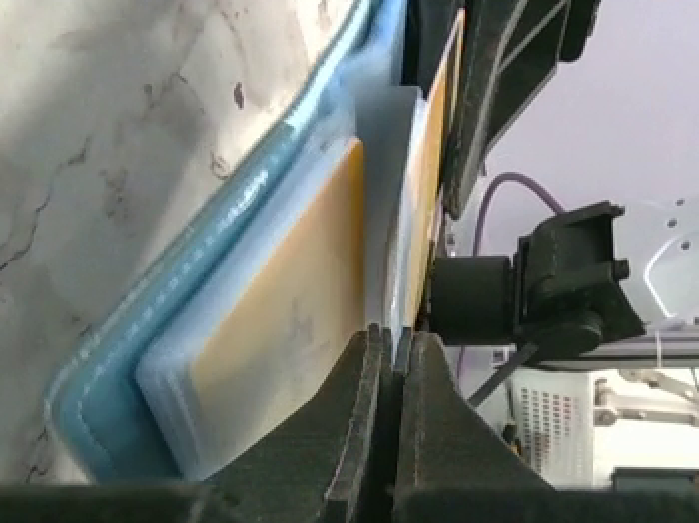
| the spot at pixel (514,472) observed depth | 8.0 centimeters. |
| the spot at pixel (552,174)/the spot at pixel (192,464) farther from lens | The spot at pixel (552,174). |
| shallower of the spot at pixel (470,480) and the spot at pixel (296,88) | The spot at pixel (470,480). |
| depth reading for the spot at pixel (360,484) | 8.0 centimeters. |
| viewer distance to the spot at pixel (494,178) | 81.0 centimeters. |
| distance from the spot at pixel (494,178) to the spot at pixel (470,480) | 75.4 centimeters. |
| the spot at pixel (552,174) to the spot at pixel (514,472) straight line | 75.1 centimeters. |
